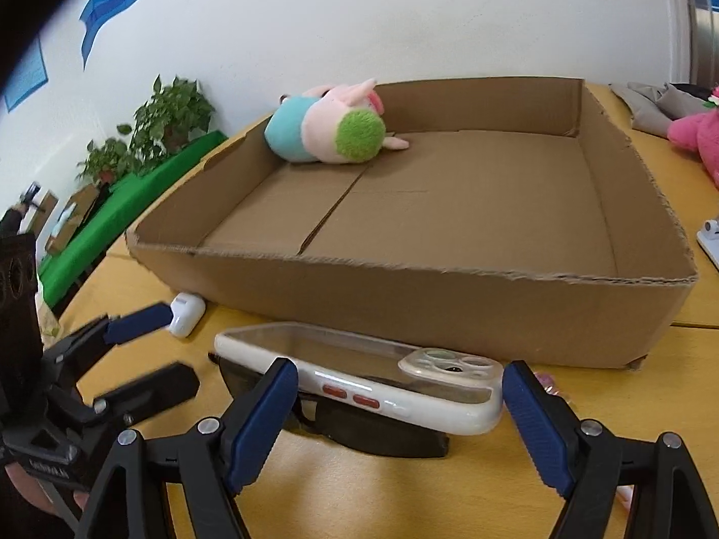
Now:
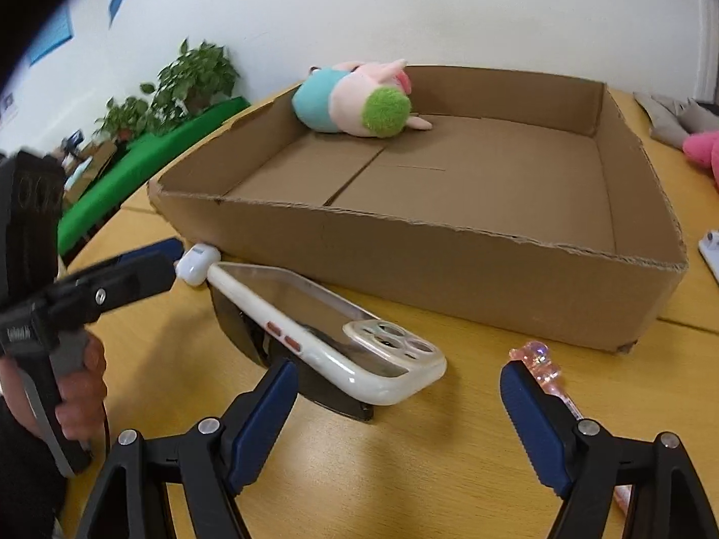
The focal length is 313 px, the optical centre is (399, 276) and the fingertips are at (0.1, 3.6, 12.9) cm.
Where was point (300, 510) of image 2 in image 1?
out of view
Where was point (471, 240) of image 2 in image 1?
[460, 279]
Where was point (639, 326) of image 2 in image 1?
[648, 342]
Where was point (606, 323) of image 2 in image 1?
[612, 346]
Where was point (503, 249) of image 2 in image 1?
[496, 286]
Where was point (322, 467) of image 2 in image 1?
[342, 508]
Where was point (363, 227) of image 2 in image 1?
[341, 273]
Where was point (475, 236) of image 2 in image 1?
[463, 276]
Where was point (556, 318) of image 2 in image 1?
[558, 347]
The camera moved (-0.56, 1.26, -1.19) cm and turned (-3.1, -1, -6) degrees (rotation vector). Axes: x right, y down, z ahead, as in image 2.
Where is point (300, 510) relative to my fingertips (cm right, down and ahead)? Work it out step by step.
Same point in image 1: out of view, so can't triangulate
Estimated depth ≈ 11.8 cm
Right of the camera ≈ -5.0 cm
Down from the camera ≈ 11.7 cm
From the fingertips = (right, down, depth) - fingertips = (-5.0, 11.7, 11.8) - (0.1, 3.6, 12.9) = (-5.1, 8.1, -1.1) cm
Between the fingers? no
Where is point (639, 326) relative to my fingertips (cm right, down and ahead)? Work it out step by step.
Same point in image 1: (648, 342)
Lens distortion: too large to triangulate
Estimated depth ≈ 12.1 cm
Right of the camera ≈ 12.1 cm
Down from the camera ≈ 2.5 cm
From the fingertips = (right, down, depth) - fingertips = (12.1, 2.5, 12.1) - (0.1, 3.6, 12.9) = (12.0, -1.1, -0.8) cm
Between the fingers? no
